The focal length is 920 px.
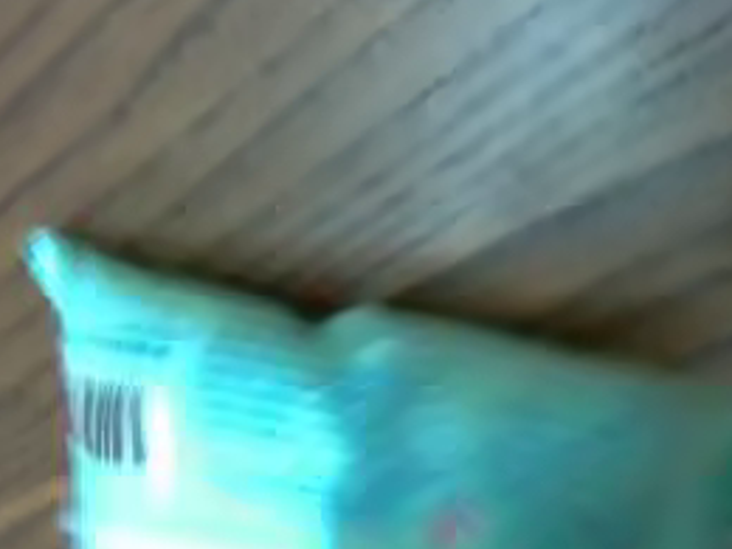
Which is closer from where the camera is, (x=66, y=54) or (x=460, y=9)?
(x=460, y=9)

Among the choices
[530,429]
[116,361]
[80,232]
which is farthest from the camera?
[80,232]

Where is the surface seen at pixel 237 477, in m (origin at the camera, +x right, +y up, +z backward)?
(-0.018, -0.029, -0.128)

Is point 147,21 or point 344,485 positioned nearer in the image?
point 344,485

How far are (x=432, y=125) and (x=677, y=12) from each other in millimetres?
38

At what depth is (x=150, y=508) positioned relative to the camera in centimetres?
13.7

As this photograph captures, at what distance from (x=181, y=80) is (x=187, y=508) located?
68 millimetres

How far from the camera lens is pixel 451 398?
0.121 metres

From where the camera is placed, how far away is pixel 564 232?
137mm

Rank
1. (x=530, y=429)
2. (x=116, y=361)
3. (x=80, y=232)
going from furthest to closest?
(x=80, y=232) → (x=116, y=361) → (x=530, y=429)

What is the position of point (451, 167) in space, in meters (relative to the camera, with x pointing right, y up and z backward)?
(0.013, 0.016, -0.141)

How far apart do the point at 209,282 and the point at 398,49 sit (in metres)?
0.051

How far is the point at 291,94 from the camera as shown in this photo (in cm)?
14.7

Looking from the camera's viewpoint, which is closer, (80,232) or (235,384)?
(235,384)

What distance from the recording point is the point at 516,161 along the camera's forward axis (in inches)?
5.40

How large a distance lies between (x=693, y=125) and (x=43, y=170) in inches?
4.29

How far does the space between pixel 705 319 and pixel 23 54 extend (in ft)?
0.392

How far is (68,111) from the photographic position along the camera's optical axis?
161 millimetres

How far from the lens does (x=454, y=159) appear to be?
0.140 m

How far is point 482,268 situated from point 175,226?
54 millimetres

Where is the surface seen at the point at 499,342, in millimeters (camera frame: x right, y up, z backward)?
(21, -10, -139)

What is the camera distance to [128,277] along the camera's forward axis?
0.159 metres

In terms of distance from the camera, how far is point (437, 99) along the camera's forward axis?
13.9 centimetres
